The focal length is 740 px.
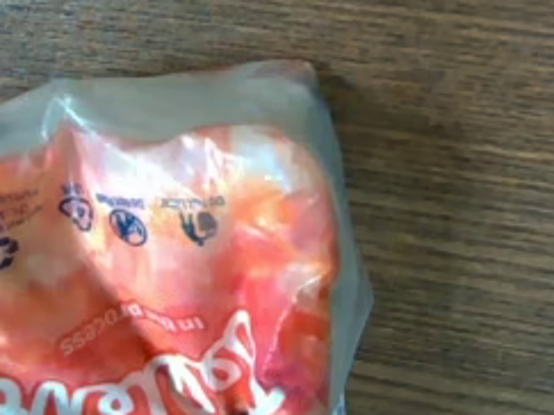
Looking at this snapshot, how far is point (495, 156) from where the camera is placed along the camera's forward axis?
88 millimetres

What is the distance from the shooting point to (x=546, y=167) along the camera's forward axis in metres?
0.087

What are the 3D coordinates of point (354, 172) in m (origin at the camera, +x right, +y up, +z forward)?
(0.010, 0.004, 0.092)

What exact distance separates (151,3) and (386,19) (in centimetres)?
2.8

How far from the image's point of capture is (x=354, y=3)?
84mm

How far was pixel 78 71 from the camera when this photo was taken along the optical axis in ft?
0.311

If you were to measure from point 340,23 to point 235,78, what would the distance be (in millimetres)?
14

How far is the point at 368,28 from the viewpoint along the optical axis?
0.085 meters

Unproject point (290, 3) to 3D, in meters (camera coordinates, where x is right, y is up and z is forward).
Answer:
(0.002, 0.024, 0.086)

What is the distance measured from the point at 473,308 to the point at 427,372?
0.012 m

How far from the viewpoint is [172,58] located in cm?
9.1

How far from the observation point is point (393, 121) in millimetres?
89

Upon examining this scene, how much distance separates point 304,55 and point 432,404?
2.03 inches

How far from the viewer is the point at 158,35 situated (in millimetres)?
91

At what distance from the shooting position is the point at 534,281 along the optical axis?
0.093 metres

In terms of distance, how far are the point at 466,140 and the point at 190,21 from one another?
0.036m

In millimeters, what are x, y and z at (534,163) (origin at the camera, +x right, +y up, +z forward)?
(30, 5, 87)
